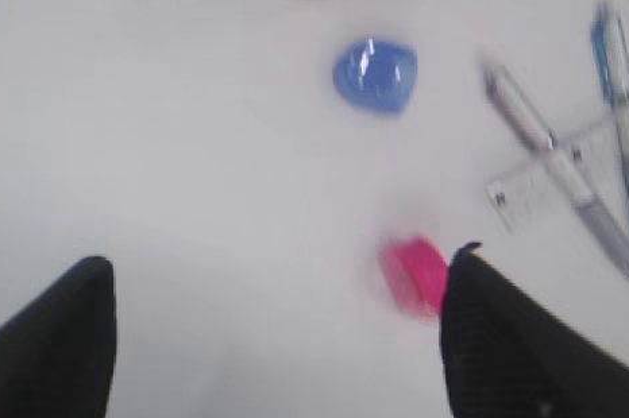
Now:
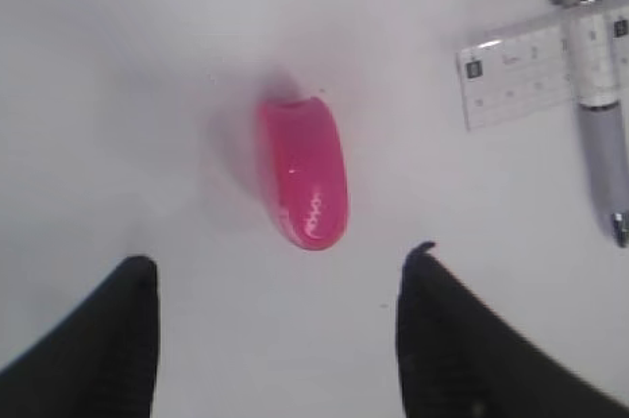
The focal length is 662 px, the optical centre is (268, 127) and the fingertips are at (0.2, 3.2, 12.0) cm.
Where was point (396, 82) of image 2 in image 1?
[457, 218]
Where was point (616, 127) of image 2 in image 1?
[603, 211]
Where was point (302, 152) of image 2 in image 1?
[424, 262]
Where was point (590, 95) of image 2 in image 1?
[577, 197]
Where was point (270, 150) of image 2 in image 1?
[404, 270]
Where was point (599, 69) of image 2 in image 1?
[576, 182]
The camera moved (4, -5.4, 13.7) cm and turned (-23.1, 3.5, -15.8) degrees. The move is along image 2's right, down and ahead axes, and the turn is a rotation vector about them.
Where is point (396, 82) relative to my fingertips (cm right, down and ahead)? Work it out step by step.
Match in image 1: (457, 218)
Lens distortion: small
Without the rotation = (457, 218) rotated by (23.1, -3.5, 15.8) degrees = (421, -6)
Disparity in y = -6 − 82 = -88 px
Pixels from centre = -6 − 127 = -133 px
Depth = (focal length × move down − pixels from centre × move ahead) / disparity = (662 × (-5.4) − (-133) × 13.7) / (-88) = (-3574.8 − (-1822.1)) / (-88) = -1752.7 / (-88) = 19.9 cm
Right of the camera = (x − centre x) × depth / focal length = (396 − 268) × 19.9 / 662 = 3.8 cm
Down from the camera = (y − centre y) × depth / focal length = (82 − 127) × 19.9 / 662 = -1.4 cm
Offset = (right, down, depth) − fingertips = (3.8, -1.4, 19.9) − (0.2, 3.2, 12.0) = (3.6, -4.6, 7.9) cm
Would closing now pinch that exact spot? no
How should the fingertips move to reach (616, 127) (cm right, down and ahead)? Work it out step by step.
Match in image 1: (603, 211)
Lens distortion: small
Without the rotation = (603, 211) rotated by (23.1, -3.5, 15.8) degrees = (557, 27)
Disparity in y = 27 − 127 = -100 px
Pixels from centre = 27 − 127 = -100 px
Depth = (focal length × move down − pixels from centre × move ahead) / disparity = (662 × (-5.4) − (-100) × 13.7) / (-100) = (-3574.8 − (-1370)) / (-100) = -2204.8 / (-100) = 22.0 cm
Right of the camera ≈ 11.4 cm
Down from the camera ≈ 0.0 cm
Offset = (right, down, depth) − fingertips = (11.4, 0.0, 22.0) − (0.2, 3.2, 12.0) = (11.2, -3.2, 10.0) cm
Would closing now pinch that exact spot? no
